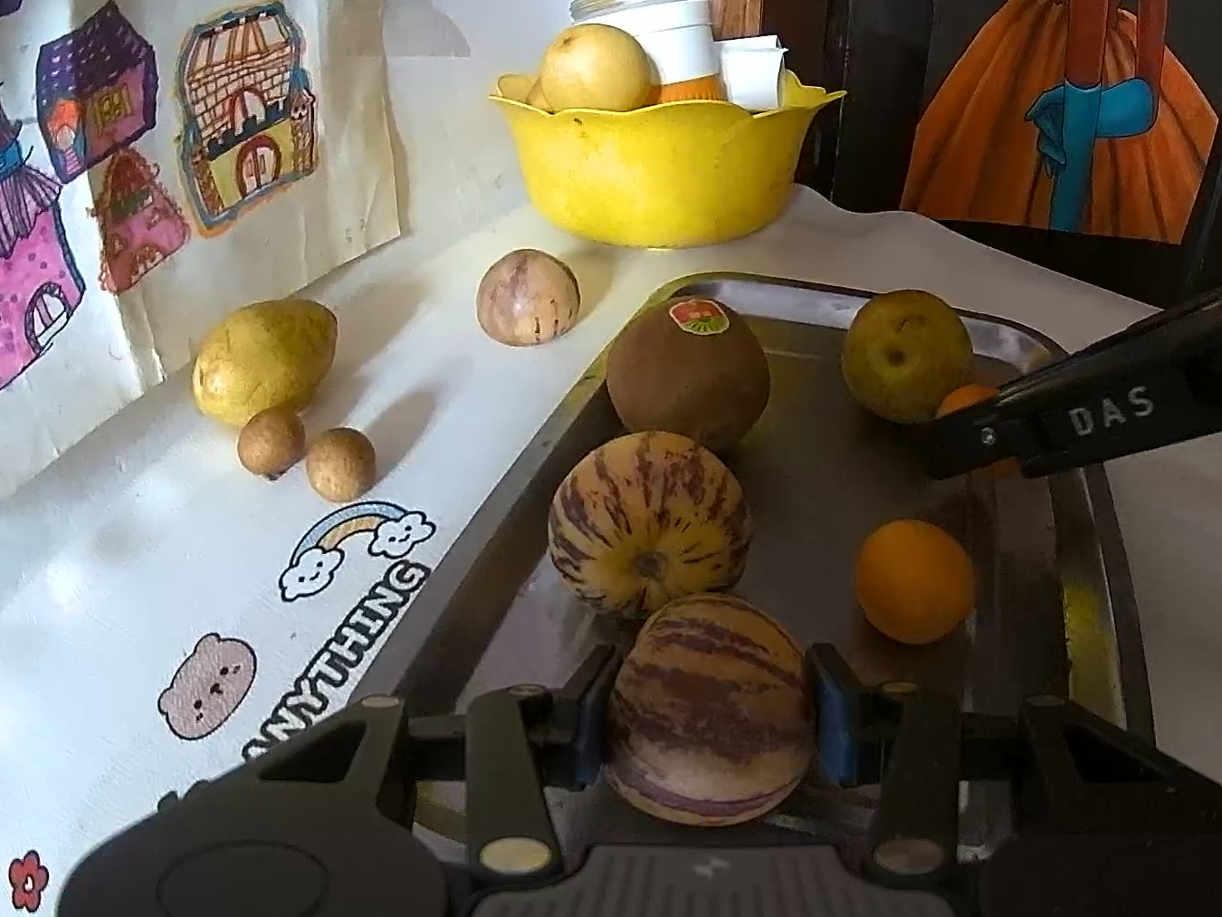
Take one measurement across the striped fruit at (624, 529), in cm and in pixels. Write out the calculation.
Physical span ≈ 5.2 cm
Edges: (550, 556), (742, 488)
Span in the image = √((742 − 550)² + (556 − 488)²) = 204 px
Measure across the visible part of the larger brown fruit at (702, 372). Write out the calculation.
Physical span ≈ 5.8 cm
Edges: (611, 349), (769, 389)
Span in the image = √((769 − 611)² + (389 − 349)²) = 163 px
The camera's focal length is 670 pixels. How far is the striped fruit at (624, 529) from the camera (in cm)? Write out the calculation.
Distance from the camera = focal length × physical span ÷ span in the image = 670 × 5.2 ÷ 204 = 17.1 cm
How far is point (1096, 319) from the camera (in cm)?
36.9
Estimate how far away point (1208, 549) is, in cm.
21.6
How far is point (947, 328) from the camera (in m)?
0.23
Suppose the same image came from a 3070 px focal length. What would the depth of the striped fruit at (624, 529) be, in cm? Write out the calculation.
Distance from the camera = focal length × physical span ÷ span in the image = 3070 × 5.2 ÷ 204 = 78.3 cm
